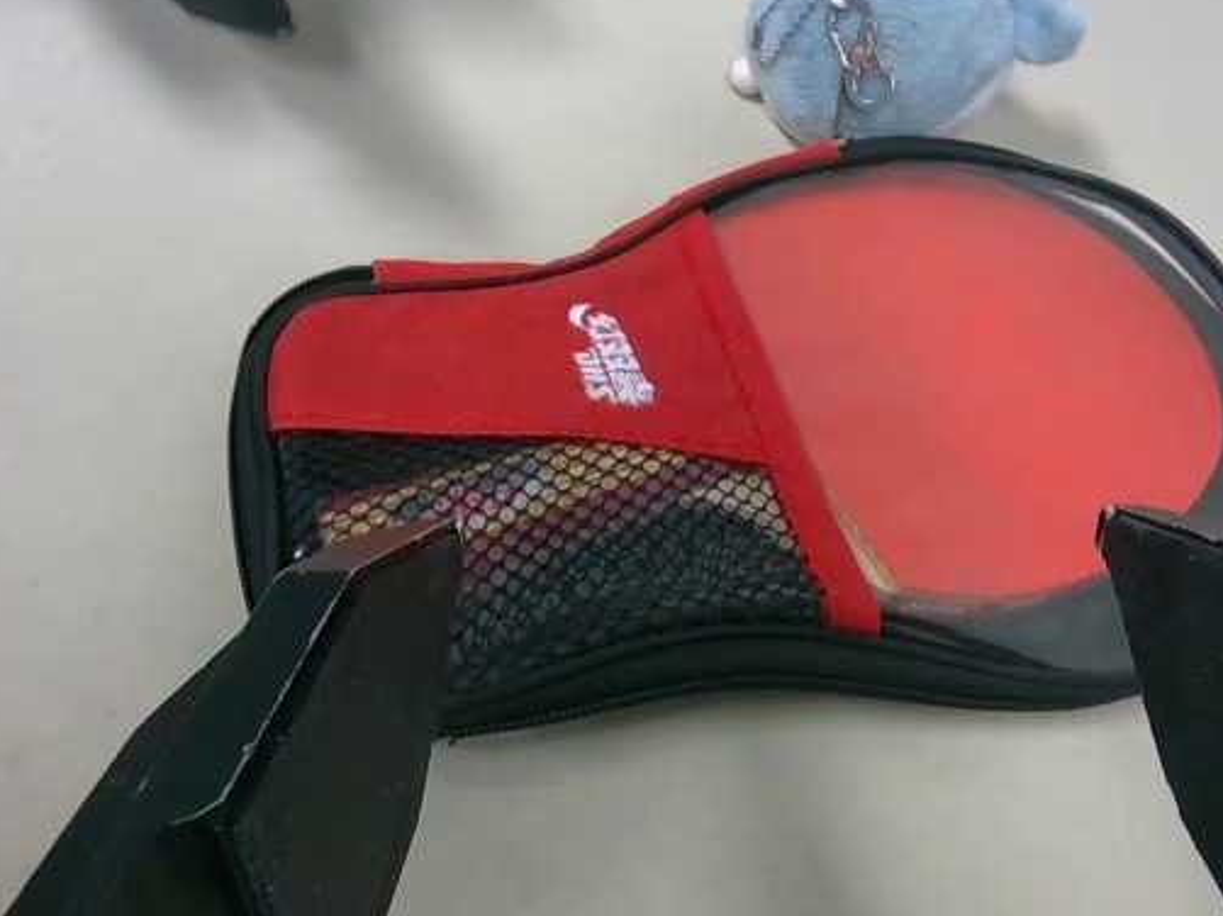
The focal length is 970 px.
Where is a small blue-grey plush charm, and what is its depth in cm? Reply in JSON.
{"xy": [902, 30], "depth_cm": 24.9}
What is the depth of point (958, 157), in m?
0.271
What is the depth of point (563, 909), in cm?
17.3
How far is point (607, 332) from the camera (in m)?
0.202
